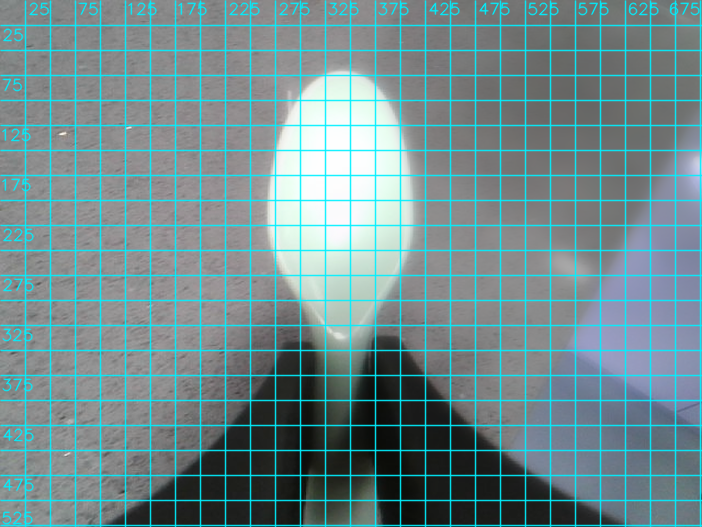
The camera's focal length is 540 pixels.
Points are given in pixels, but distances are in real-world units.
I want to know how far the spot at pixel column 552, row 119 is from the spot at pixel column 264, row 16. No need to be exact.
about 29 centimetres
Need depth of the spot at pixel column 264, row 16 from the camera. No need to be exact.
about 54 centimetres
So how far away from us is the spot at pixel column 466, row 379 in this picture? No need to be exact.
about 36 centimetres
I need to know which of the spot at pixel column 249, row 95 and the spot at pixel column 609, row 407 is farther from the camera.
the spot at pixel column 609, row 407
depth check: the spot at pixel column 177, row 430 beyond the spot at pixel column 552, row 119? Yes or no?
no
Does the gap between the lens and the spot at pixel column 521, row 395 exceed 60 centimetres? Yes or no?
no
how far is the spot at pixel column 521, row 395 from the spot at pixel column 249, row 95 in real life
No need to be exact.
about 33 centimetres
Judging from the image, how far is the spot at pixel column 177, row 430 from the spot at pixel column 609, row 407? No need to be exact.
about 117 centimetres
